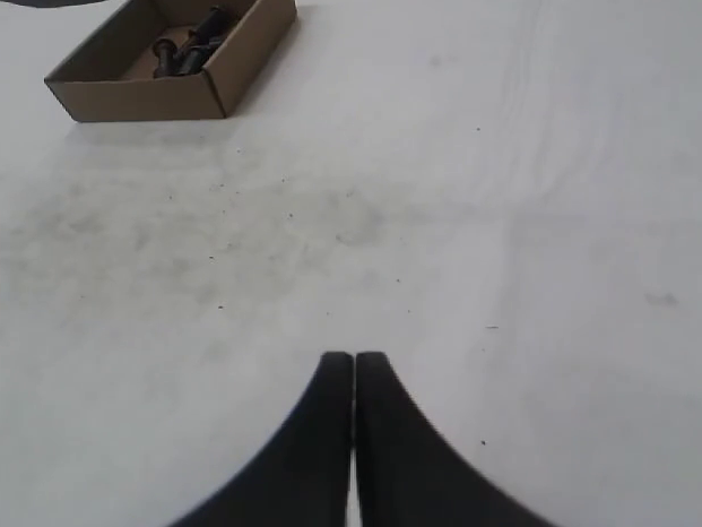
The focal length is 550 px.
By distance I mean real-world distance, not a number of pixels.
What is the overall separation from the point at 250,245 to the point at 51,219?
15.6 cm

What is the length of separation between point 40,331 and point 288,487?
286mm

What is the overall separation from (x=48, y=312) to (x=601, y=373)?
284 millimetres

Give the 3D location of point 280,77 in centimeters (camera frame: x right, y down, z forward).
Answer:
(-5.4, -14.3, 42.3)

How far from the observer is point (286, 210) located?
323 millimetres

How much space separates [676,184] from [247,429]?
229 mm

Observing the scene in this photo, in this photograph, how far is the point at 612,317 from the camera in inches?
9.09

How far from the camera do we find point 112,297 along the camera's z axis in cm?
31.0

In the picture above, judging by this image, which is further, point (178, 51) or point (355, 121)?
point (178, 51)

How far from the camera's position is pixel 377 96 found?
376 millimetres

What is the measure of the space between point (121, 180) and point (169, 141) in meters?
0.044

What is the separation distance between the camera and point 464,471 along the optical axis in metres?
0.076

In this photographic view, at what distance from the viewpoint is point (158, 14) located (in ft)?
1.734

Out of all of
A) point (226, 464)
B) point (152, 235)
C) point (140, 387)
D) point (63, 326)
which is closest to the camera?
point (226, 464)

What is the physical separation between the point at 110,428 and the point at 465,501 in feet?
0.753

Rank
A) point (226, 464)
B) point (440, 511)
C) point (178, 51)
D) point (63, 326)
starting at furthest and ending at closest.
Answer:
point (178, 51), point (63, 326), point (226, 464), point (440, 511)

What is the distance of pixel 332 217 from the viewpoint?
0.310m

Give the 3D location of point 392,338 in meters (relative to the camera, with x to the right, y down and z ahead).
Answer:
(0.019, 0.034, 0.250)

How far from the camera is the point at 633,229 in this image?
0.256m

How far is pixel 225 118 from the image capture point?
1.325 feet

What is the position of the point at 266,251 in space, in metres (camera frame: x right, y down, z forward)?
(-0.047, -0.007, 0.305)

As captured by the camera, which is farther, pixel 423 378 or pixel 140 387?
pixel 140 387
